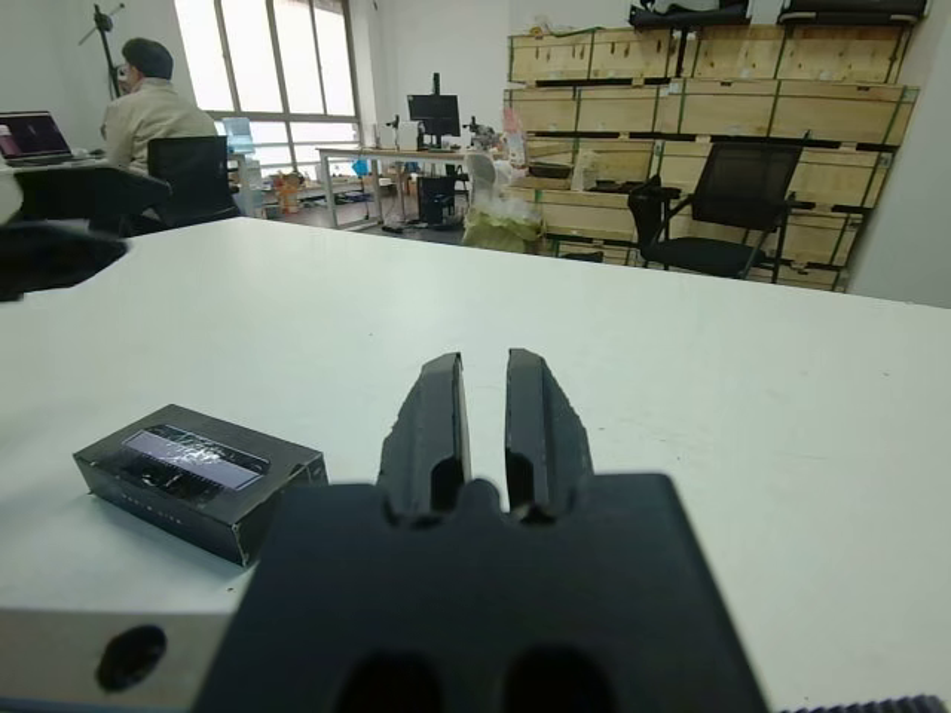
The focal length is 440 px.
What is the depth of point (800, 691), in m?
0.147
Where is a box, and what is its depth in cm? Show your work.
Position in the image: (199, 476)
Edges: (173, 533), (220, 421)
Apparent size = √((220 - 173)² + (533 - 421)²) = 121 px
True size ≈ 6.3 cm
Depth = focal length × true size / apparent size = 440 × 6.3 / 121 = 22.9 cm
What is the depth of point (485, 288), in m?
0.547
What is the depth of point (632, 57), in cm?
254.8
